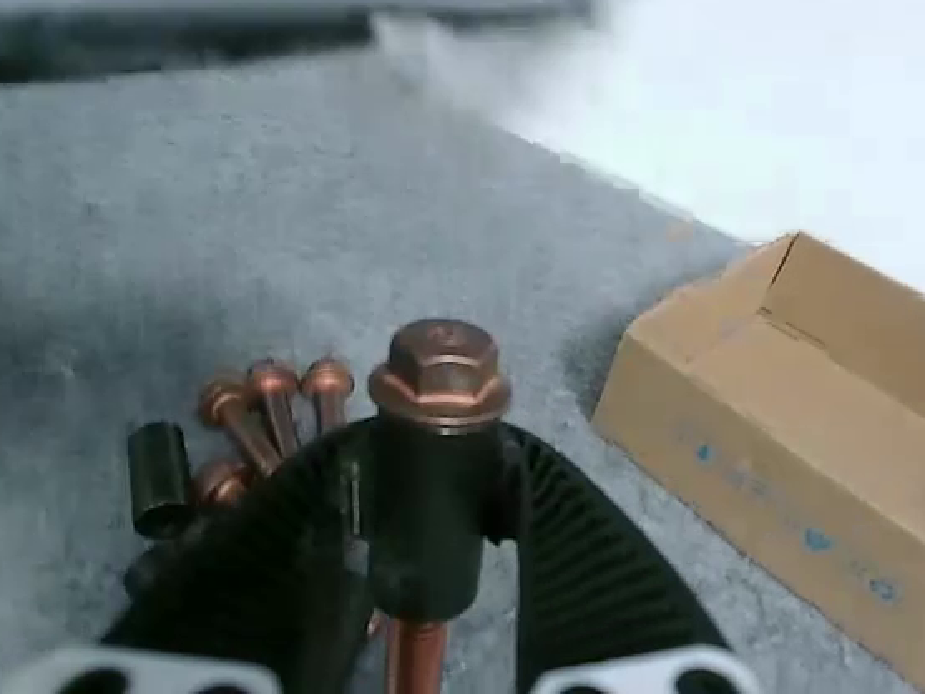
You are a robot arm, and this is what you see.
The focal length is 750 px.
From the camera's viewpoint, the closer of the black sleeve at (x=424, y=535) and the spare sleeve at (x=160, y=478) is the black sleeve.
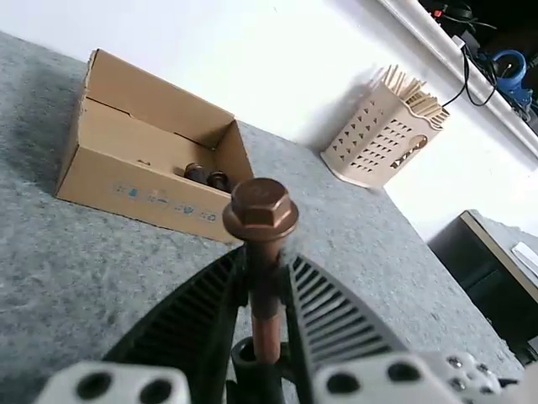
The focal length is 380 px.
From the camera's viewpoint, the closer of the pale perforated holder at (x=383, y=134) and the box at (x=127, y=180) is the box.
